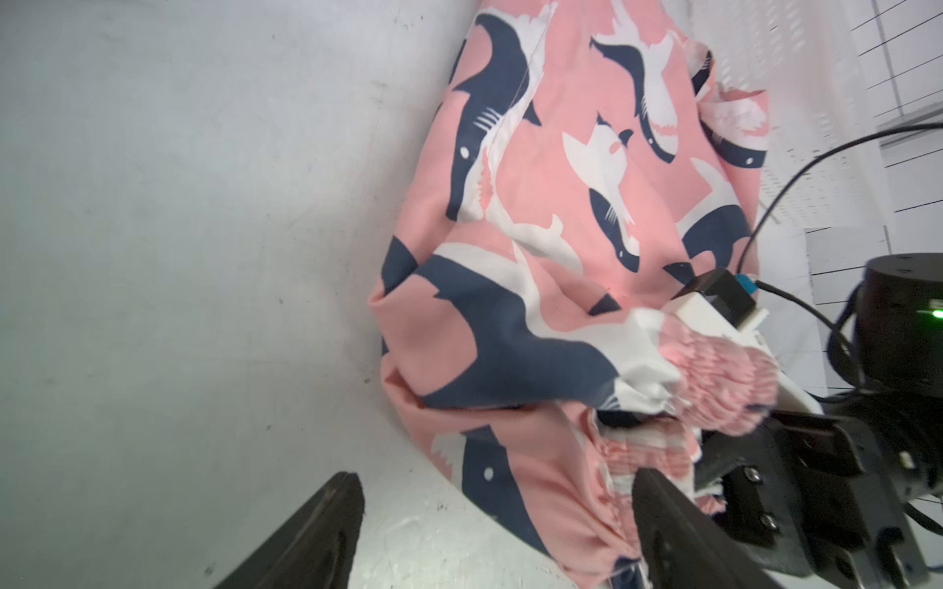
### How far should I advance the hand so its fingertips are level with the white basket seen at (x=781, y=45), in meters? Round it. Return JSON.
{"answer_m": 0.27}

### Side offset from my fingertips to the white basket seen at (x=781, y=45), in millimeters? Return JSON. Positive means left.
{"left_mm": -252}

